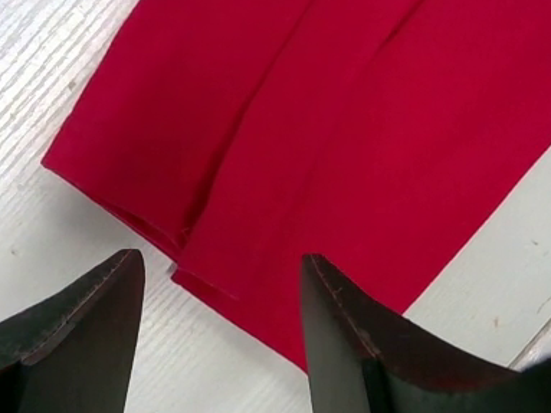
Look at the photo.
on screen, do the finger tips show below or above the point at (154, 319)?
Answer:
The finger tips appear above the point at (154, 319) in the picture.
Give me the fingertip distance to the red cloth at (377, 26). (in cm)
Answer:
The fingertips are 15.2 cm from the red cloth.
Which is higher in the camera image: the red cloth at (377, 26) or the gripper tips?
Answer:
In the camera image, the red cloth at (377, 26) appears higher than the gripper tips.
